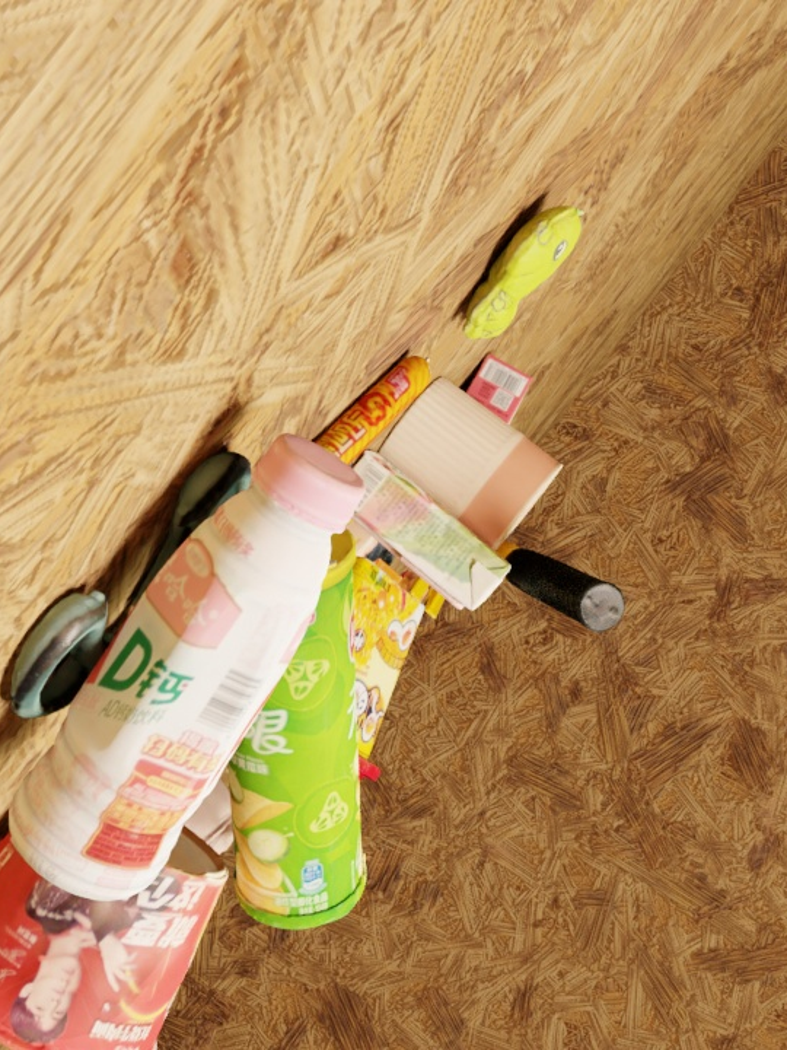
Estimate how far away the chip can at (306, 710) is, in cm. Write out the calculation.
Opposite edges: (334, 538), (341, 918)
Physical span across the line of sight ≈ 19.1 cm
Span in the image = sqrt((341 - 334)^2 + (918 - 538)^2) = 380 px
Focal length ≈ 1340 px
Distance = focal length * physical span / span in the image = 1340 * 19.1 / 380 = 67.4 cm
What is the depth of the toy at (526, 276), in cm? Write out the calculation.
Opposite edges: (576, 207), (465, 335)
Physical span across the line of sight ≈ 10.2 cm
Span in the image = sqrt((576 - 465)^2 + (335 - 207)^2) = 169 px
Distance = focal length * physical span / span in the image = 1340 * 10.2 / 169 = 80.9 cm
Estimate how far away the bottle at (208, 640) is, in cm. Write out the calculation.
Opposite edges: (323, 448), (55, 887)
Physical span across the line of sight ≈ 20.3 cm
Span in the image = sqrt((323 - 55)^2 + (887 - 448)^2) = 514 px
Distance = focal length * physical span / span in the image = 1340 * 20.3 / 514 = 52.9 cm
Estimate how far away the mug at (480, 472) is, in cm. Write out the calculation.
Opposite edges: (406, 410), (529, 511)
Physical span across the line of sight ≈ 11.2 cm
Span in the image = sqrt((529 - 406)^2 + (511 - 410)^2) = 159 px
Distance = focal length * physical span / span in the image = 1340 * 11.2 / 159 = 94.4 cm
